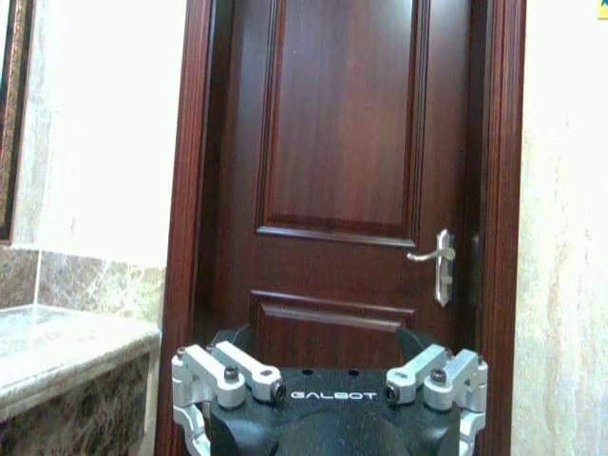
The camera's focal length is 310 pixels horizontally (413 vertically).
proximity winner the surface at (x=453, y=113) vs the surface at (x=47, y=431)	surface at (x=47, y=431)
farther-by the surface at (x=119, y=281) vs the surface at (x=468, y=372) (mm)	659
camera range to the surface at (x=191, y=110) (mm)	800
